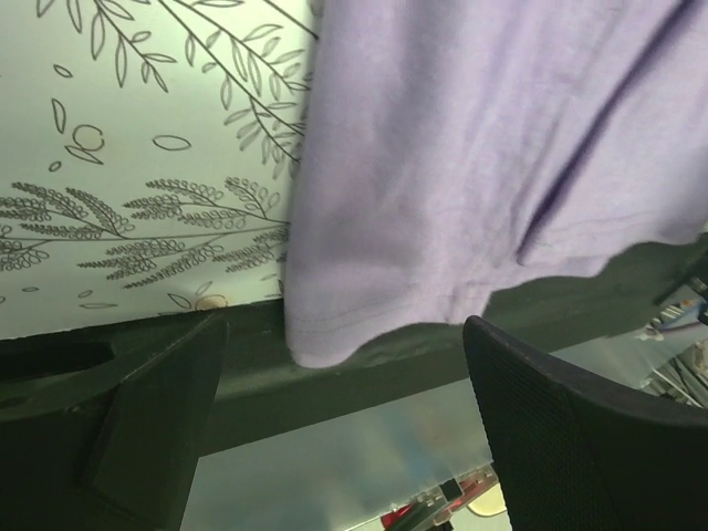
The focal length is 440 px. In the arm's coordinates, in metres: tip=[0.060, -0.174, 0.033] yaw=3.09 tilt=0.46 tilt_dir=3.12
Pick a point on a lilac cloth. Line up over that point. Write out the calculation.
Lilac cloth: at (498, 144)
Going straight down, the gripper lands at: (327, 298)
Error right in the picture ≈ 0.065 m
Error up in the picture ≈ 0.044 m
Picture right, in the arm's axes = (cos(yaw), sin(yaw)) = (cos(3.09), sin(3.09)) = (-0.999, 0.052)
Picture up, in the arm's axes = (-sin(yaw), cos(yaw)) = (-0.052, -0.999)
Move = error right * picture right + error up * picture up = 0.065 * (-0.999, 0.052) + 0.044 * (-0.052, -0.999) = (-0.067, -0.041) m
New position = tip + move = (0.060, -0.174) + (-0.067, -0.041) = (-0.007, -0.215) m
Distance to move = sqrt((-0.067)^2 + (-0.041)^2) = 0.079 m
Lined up already (within 0.02 m)? 0.079 >= 0.02, so no
